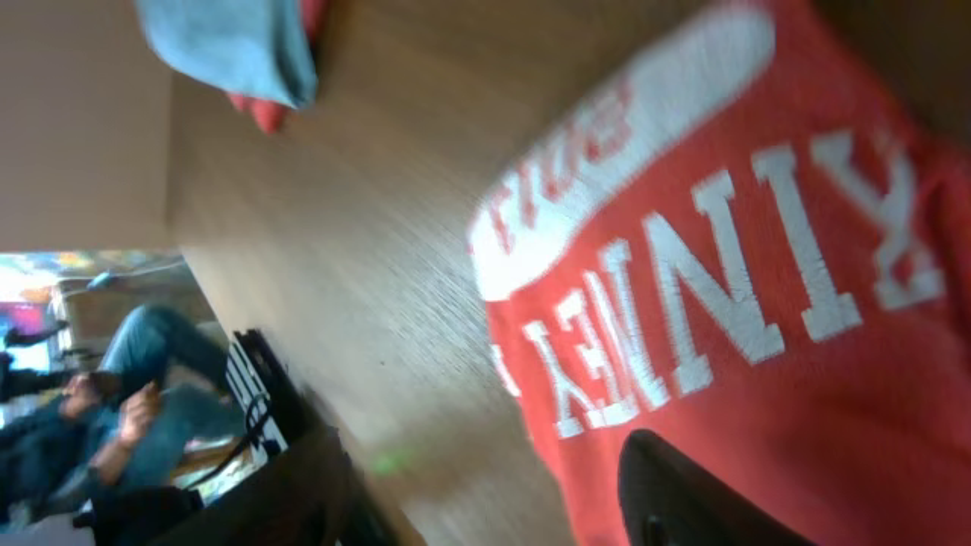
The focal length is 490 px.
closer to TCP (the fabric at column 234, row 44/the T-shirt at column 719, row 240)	The T-shirt
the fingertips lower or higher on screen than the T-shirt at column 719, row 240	Lower
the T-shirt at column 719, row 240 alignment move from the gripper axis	2.7 inches to the right, 0.8 inches up
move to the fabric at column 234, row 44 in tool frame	7.2 inches to the left, 2.9 inches up, 12.5 inches forward
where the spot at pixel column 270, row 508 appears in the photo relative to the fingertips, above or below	Below
